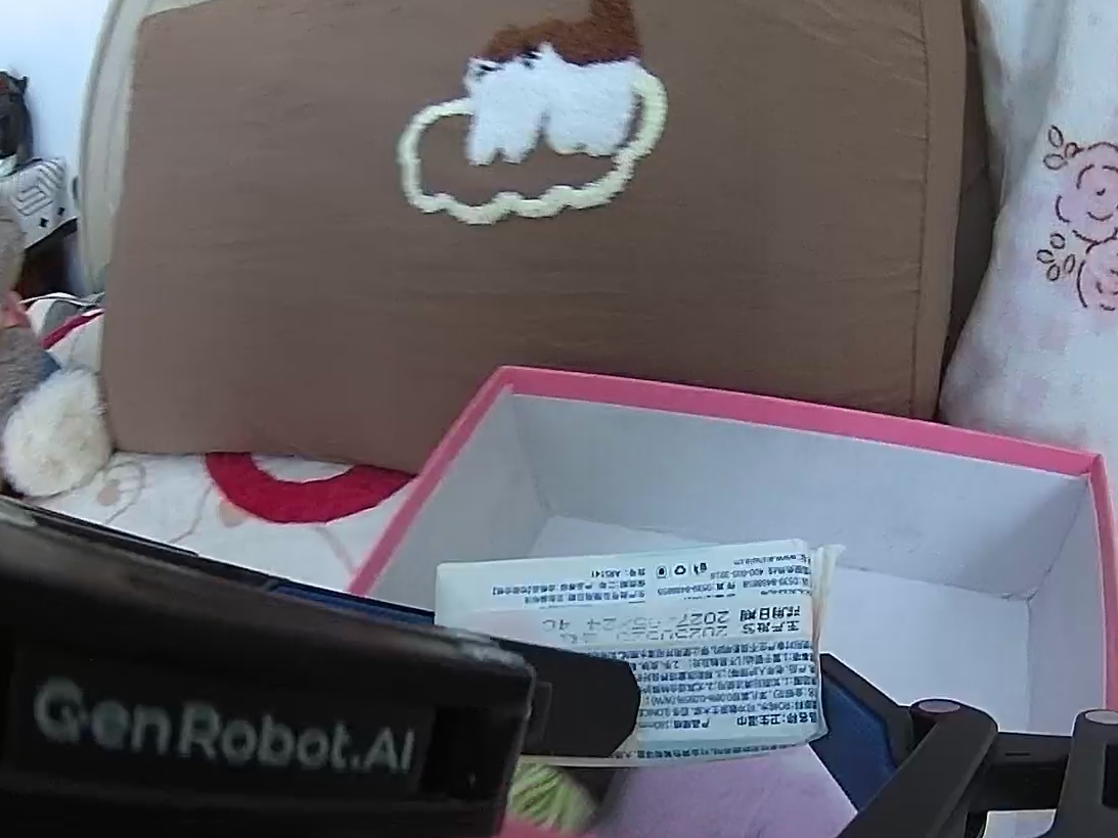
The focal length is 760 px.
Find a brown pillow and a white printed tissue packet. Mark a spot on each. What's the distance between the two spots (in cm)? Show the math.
Brown pillow: at (518, 221), depth ≈ 34.6 cm
White printed tissue packet: at (673, 608), depth ≈ 13.3 cm
Offset in the image plane ≈ 16.2 cm
Depth offset = 34.6 - 13.3 = 21.3 cm
Distance = √(offset in the image plane² + depth offset²) = √(16.2² + 21.3²) = 26.8 cm
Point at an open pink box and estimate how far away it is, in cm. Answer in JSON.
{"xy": [723, 403], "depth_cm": 33.9}
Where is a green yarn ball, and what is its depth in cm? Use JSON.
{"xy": [548, 793], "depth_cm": 26.6}
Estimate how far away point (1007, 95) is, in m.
0.280
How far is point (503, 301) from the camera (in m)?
0.368
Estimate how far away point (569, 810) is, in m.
0.269
